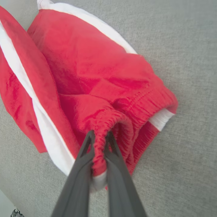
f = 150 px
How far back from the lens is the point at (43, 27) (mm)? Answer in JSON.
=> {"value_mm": 211}
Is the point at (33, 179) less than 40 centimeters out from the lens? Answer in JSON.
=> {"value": true}
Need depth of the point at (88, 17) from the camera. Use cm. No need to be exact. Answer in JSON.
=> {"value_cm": 18}
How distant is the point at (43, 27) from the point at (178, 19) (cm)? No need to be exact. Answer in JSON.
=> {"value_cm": 18}
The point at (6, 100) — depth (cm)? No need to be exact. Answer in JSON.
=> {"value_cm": 20}
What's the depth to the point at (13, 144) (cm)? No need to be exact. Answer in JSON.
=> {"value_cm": 23}
